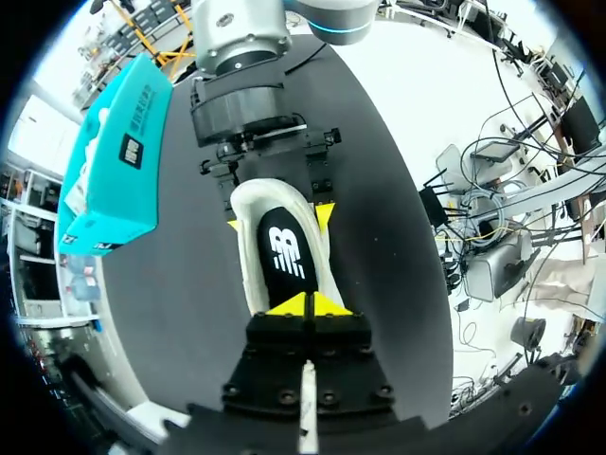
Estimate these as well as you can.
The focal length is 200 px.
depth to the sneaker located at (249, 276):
7.1 inches
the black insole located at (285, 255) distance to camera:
8.2 inches
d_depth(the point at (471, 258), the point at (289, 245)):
19.9 inches
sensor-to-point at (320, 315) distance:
3.5 inches
